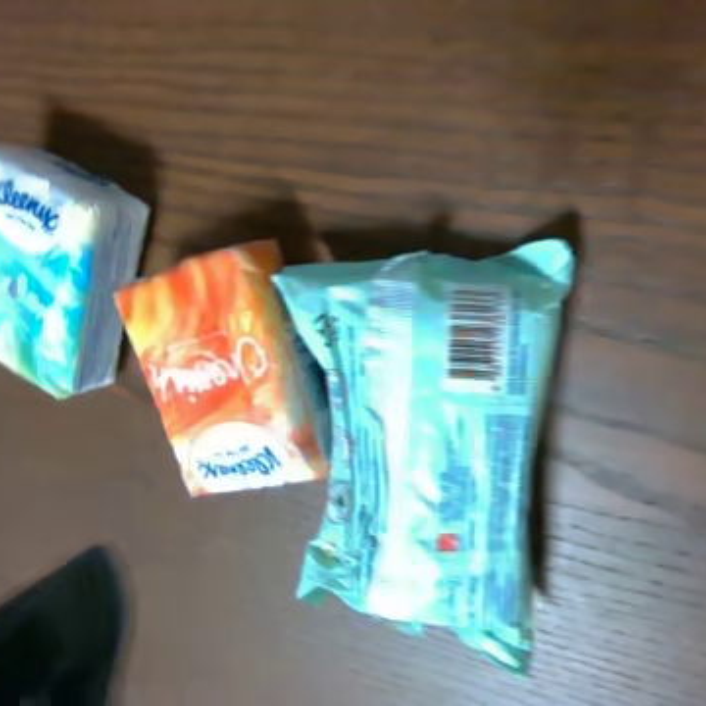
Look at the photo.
After turning this image 90 degrees to the right, is the packet at pixel x=201, y=312 in the bottom or top half? top
If you're looking at the packet at pixel x=201, y=312 in the image and want to look at the teal wipes pack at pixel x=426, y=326 next, which way do you shift your gaze, left or right? right
